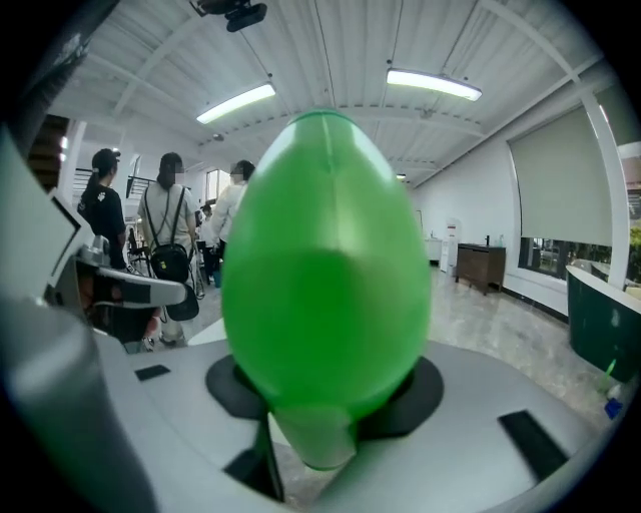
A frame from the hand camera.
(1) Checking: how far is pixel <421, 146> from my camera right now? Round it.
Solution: 2.6 meters.
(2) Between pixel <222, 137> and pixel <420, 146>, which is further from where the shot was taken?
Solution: Pixel <420, 146>.
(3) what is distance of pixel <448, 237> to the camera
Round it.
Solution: 2.9 meters.
